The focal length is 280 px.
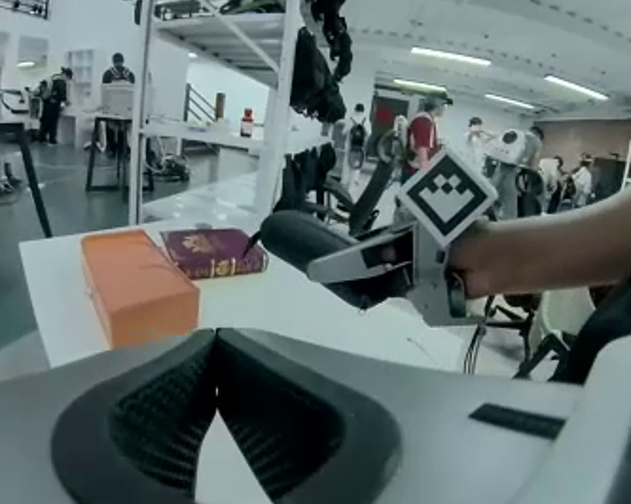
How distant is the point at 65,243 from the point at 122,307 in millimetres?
375

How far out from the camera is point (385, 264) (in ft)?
0.977

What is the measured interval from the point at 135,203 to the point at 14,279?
0.738 metres

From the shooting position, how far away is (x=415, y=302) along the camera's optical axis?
0.303 metres

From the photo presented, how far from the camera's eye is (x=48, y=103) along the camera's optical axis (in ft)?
8.667

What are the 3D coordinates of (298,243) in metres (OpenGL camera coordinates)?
(-0.019, 0.010, -0.341)

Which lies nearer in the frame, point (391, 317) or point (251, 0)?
point (391, 317)

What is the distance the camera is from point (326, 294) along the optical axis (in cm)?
65.8

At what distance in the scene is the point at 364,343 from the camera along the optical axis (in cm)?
54.1

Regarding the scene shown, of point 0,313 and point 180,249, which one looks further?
point 0,313

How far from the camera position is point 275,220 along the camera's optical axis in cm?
35.3

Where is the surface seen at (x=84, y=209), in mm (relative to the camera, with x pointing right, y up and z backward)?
(-1785, 277, -1732)

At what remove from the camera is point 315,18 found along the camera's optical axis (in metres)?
1.047

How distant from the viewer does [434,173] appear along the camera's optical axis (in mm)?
261

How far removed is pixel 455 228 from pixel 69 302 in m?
0.552

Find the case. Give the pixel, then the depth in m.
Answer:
(216, 254), 0.598 m

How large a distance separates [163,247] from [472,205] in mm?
592

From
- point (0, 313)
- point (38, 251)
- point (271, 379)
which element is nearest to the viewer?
point (271, 379)
